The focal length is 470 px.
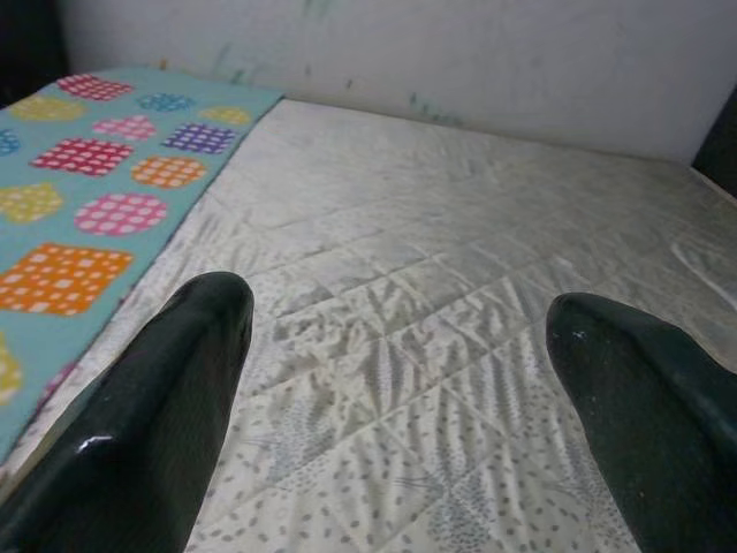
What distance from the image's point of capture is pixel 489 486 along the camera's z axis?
1.419 ft

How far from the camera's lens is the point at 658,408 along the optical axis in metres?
0.07

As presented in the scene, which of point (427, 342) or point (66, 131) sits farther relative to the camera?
point (66, 131)

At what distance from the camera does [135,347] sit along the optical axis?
70 millimetres

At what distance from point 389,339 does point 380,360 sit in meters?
0.04

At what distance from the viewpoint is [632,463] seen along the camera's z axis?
0.07m

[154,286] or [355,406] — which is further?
[154,286]

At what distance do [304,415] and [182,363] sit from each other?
42.2 cm

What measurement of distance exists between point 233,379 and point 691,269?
3.185ft

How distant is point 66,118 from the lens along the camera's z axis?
37.04 inches

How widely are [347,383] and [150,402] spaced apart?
0.46 metres

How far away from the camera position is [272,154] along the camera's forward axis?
0.98 meters

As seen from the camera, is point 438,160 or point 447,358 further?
point 438,160

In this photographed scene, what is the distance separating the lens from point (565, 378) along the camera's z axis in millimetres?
95

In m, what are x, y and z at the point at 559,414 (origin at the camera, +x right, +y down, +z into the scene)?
(0.202, 0.152, 0.518)

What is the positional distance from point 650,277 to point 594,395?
0.84 m

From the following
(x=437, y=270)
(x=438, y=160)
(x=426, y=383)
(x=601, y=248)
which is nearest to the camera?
(x=426, y=383)

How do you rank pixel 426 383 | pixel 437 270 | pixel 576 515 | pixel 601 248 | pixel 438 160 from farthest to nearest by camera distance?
pixel 438 160 → pixel 601 248 → pixel 437 270 → pixel 426 383 → pixel 576 515

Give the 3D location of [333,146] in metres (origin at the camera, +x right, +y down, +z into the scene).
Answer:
(-0.092, -0.287, 1.061)

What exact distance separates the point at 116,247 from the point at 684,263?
94.7cm

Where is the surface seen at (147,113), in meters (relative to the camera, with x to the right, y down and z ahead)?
(-0.493, -0.352, 1.029)

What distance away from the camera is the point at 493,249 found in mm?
797

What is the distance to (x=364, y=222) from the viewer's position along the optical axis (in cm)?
80.2
